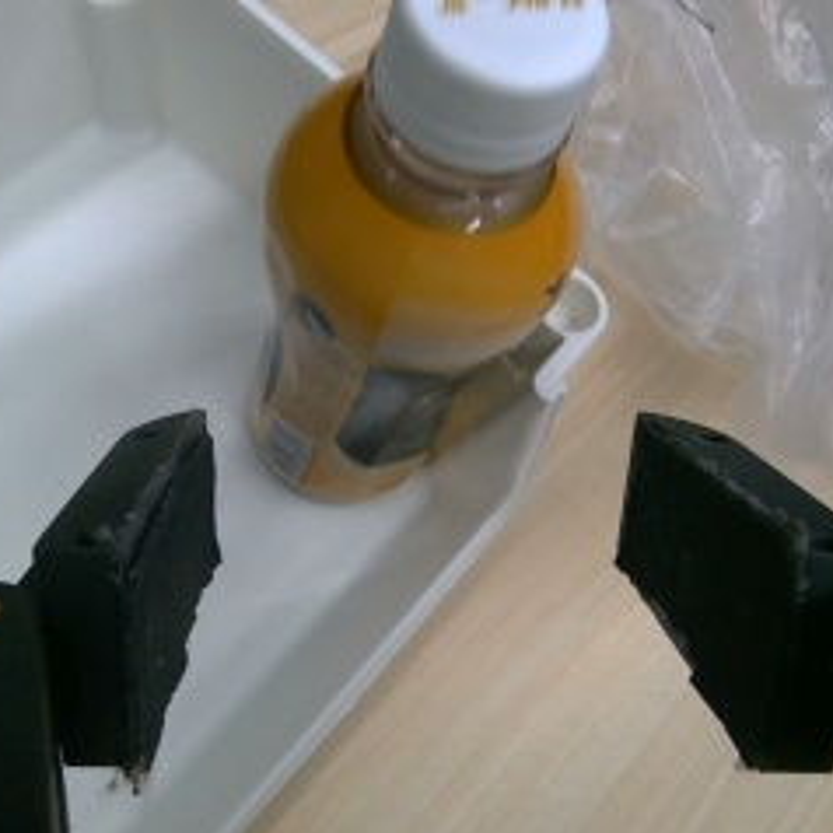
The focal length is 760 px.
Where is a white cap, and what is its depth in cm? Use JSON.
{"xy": [484, 68], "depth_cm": 9.7}
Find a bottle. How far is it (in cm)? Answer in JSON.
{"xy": [421, 190], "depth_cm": 11.6}
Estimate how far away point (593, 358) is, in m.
0.281
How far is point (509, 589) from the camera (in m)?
0.248
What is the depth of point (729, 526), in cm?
7.9
